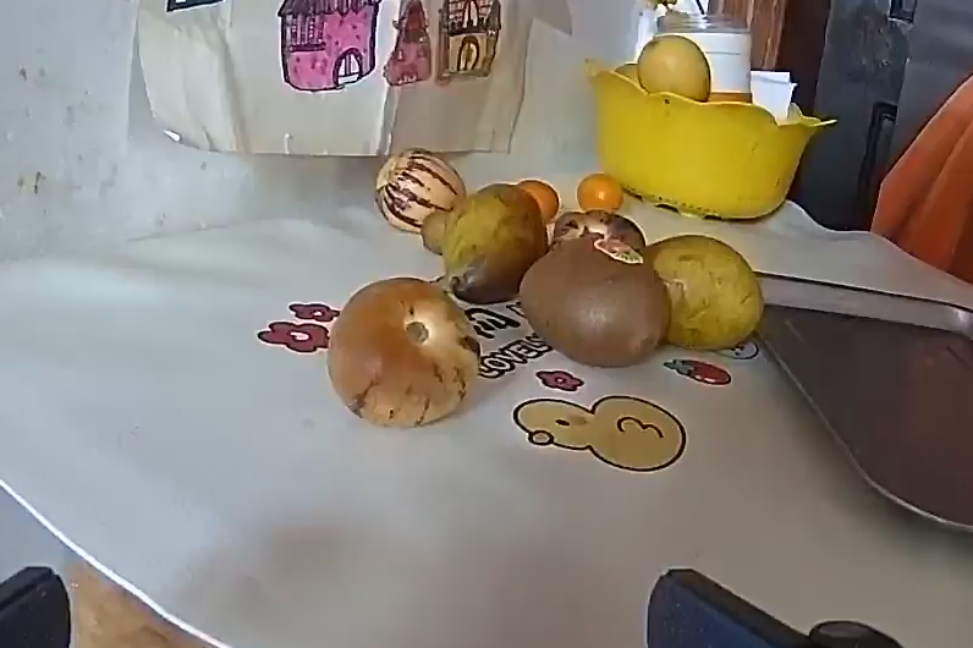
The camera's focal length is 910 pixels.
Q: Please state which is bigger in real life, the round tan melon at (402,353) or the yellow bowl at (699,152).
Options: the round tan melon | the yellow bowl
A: the yellow bowl
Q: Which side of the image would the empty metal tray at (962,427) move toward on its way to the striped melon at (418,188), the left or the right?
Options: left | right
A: left
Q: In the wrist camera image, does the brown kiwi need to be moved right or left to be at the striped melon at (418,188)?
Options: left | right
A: left
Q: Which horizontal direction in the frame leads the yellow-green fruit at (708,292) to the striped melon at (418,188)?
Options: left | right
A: left
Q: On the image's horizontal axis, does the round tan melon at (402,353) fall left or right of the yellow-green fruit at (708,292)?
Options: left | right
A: left
